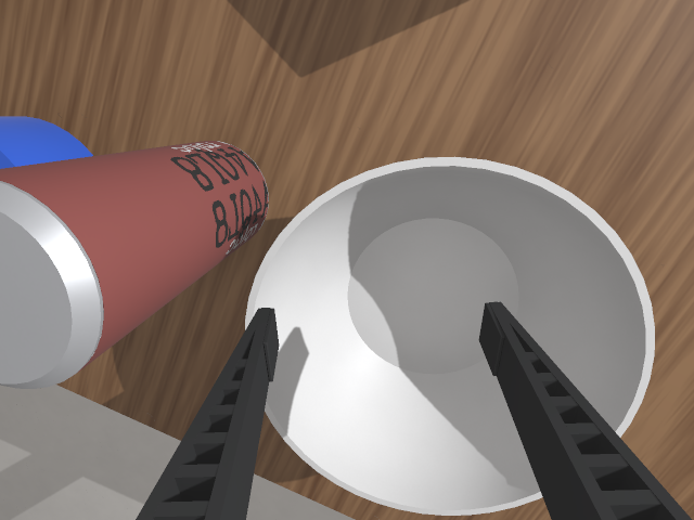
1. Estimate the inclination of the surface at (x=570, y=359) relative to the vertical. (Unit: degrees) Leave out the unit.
30
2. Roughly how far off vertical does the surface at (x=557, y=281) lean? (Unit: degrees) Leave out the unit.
34
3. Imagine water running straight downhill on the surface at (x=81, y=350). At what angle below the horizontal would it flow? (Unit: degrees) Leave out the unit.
45
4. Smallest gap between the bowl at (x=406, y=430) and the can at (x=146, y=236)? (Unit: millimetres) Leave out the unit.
17
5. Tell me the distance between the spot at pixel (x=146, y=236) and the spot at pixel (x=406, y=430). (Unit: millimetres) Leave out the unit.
155
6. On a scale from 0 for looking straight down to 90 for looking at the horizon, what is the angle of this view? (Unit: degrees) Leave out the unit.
20
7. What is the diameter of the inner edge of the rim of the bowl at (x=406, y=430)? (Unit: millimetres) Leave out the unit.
143
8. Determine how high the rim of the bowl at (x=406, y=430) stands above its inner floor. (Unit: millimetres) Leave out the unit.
56
